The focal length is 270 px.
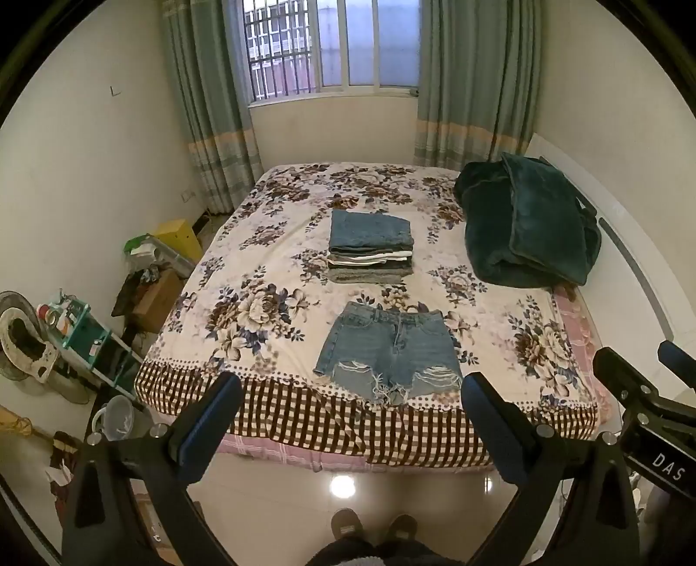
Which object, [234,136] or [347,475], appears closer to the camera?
[347,475]

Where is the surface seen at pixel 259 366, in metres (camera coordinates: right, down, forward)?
(-0.298, 0.240, 0.820)

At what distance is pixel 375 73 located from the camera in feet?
4.938

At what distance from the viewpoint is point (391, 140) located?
1.787 m

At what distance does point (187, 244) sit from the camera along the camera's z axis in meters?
1.781

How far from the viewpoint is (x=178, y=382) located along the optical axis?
0.777 metres

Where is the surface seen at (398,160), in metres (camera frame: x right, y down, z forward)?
(0.380, -1.051, 1.906)

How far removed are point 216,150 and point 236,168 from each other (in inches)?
10.33

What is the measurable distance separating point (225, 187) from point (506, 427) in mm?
2647

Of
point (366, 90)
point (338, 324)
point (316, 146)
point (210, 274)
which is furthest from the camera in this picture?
point (316, 146)

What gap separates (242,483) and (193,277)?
101.6 cm

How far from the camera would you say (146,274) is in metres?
1.452

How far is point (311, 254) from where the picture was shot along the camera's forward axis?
1164mm

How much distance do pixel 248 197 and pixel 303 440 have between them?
1.490 meters

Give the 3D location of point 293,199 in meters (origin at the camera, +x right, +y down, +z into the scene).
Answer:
(-0.336, -0.558, 1.497)

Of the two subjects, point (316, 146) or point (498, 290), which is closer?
point (498, 290)

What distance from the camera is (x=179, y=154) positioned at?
71.03 inches

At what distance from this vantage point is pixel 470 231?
43.21 inches

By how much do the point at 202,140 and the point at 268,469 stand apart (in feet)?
8.059

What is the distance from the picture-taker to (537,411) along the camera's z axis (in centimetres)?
66.2

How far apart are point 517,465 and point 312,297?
962 mm

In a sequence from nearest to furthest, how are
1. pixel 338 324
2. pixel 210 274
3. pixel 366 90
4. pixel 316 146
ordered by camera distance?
1. pixel 338 324
2. pixel 210 274
3. pixel 366 90
4. pixel 316 146
